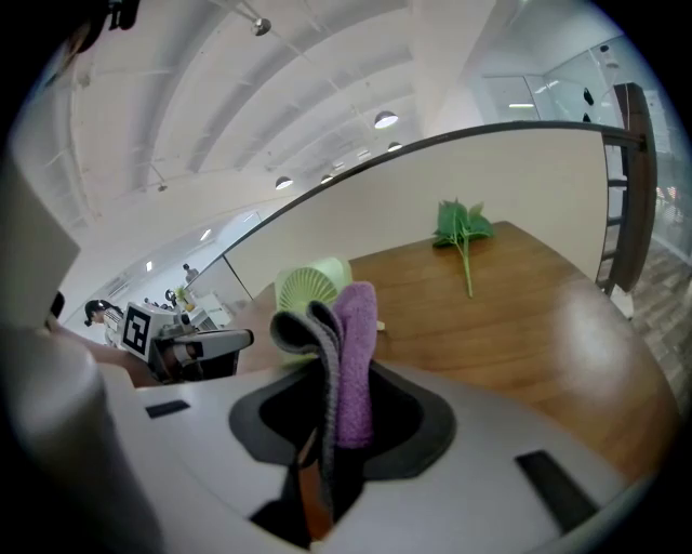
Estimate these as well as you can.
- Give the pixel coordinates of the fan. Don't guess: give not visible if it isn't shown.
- [307, 286]
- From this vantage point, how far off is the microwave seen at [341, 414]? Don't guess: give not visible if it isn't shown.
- not visible
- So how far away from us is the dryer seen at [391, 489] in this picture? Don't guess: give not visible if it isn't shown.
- not visible
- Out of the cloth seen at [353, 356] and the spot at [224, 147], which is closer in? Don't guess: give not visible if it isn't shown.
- The cloth seen at [353, 356]
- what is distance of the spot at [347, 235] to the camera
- ~53.8cm
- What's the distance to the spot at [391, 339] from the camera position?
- ~21.7cm
